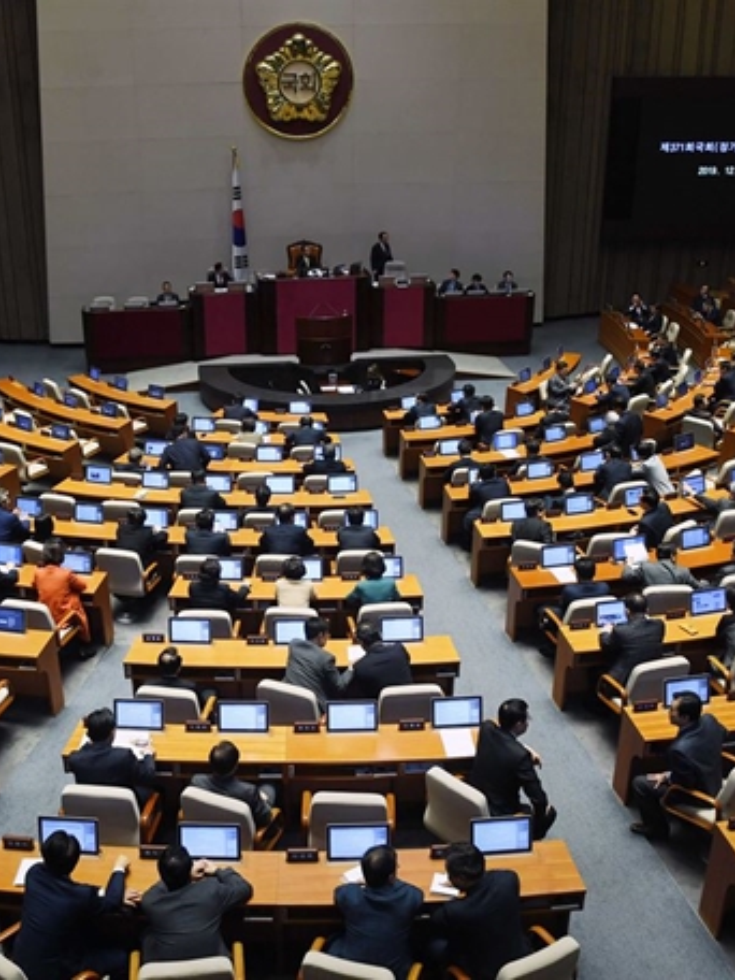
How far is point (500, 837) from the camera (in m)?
5.637
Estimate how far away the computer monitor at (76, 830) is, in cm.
568.4
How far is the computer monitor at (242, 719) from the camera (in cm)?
676.2
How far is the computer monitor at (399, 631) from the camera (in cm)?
796.9
